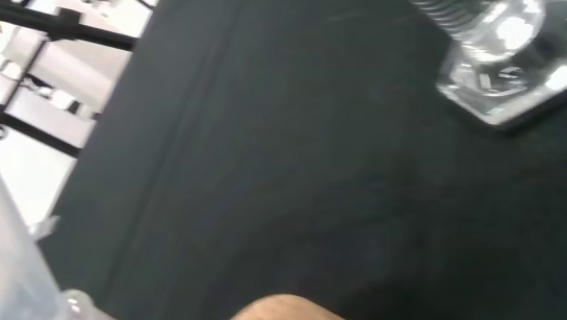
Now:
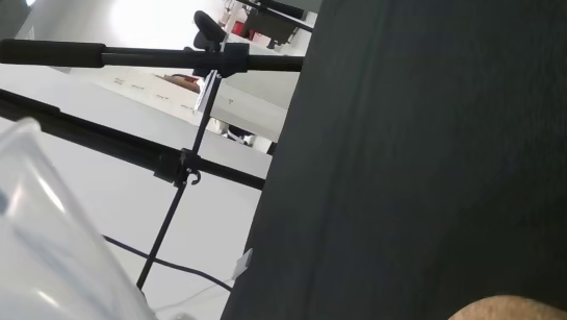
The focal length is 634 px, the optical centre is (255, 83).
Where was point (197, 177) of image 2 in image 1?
[1, 133]
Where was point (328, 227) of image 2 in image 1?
[145, 211]
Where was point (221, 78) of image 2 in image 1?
[48, 41]
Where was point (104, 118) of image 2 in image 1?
out of view
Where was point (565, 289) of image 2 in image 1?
[329, 291]
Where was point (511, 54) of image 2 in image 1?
[322, 105]
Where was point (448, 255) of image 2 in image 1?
[250, 253]
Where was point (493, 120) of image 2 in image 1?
[301, 154]
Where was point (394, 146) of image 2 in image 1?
[218, 153]
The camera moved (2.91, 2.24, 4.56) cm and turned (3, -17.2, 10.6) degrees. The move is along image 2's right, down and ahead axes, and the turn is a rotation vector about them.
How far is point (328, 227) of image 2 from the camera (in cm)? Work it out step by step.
Same point in image 1: (145, 211)
Lens distortion: small
Corrected for the turn = (145, 211) rotated by (-3, 17.2, -10.6) degrees = (365, 246)
Disparity in x = 365 - 328 = 37 px
Pixels from centre = 365 - 255 = 110 px
Depth = (focal length * move right - pixels from centre * move ahead) / disparity = (634 * 2.91 - 110 * 4.56) / 37 = (1844.94 - 501.6) / 37 = 1343.34 / 37 = 36.3 cm
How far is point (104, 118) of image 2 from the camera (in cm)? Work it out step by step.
Same point in image 1: out of view, so can't triangulate
Depth by eye: about 230.0 cm
